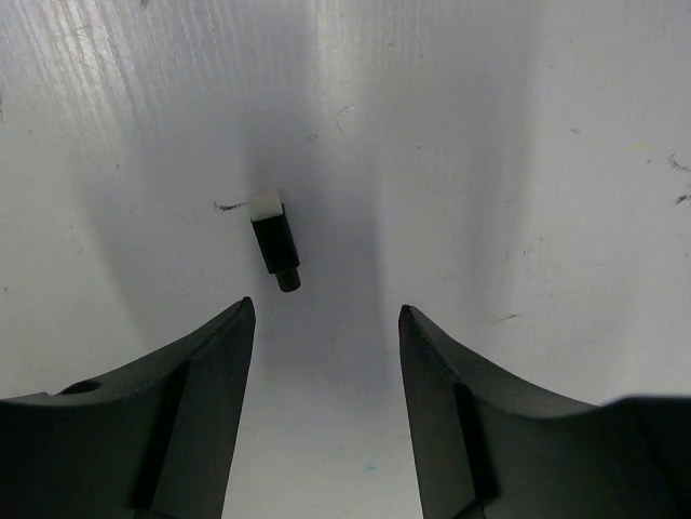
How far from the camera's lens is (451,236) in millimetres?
184

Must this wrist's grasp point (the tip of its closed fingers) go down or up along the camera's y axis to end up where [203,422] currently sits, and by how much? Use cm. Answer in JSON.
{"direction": "down", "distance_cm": 1.9}

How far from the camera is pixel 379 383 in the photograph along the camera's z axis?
21.5cm

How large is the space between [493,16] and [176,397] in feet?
0.510

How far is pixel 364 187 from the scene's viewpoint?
0.167 metres

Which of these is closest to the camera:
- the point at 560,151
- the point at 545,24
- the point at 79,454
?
the point at 79,454

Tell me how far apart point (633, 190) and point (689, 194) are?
0.032 metres

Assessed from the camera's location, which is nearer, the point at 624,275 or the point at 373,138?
the point at 373,138

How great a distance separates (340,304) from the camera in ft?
0.622

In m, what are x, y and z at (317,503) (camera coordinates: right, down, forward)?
(-0.016, 0.144, 0.251)

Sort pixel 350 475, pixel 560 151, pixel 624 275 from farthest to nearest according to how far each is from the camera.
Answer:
pixel 350 475 > pixel 624 275 > pixel 560 151

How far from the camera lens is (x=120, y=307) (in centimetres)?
17.1

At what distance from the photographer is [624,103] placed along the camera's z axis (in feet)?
0.558

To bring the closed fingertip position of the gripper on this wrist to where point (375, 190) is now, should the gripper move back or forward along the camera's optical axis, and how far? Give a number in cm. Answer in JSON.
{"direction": "forward", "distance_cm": 1.9}

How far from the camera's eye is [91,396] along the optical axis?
66 mm

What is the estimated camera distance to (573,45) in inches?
6.15

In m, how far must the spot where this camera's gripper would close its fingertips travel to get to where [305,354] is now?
0.057

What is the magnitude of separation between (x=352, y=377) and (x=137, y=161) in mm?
136

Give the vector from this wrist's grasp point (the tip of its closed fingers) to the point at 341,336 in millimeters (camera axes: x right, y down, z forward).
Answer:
(5, 17, 49)

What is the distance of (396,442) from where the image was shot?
0.783ft

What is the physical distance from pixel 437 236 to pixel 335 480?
15.8cm

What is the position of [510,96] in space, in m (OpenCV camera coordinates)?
(0.064, -0.063, 0.161)

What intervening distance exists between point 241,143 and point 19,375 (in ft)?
0.453

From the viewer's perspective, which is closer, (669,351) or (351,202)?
(351,202)

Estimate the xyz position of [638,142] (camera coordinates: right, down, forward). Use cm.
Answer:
(12.7, -5.2, 18.0)

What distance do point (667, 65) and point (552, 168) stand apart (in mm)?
57

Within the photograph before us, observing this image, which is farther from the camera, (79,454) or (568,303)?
(568,303)
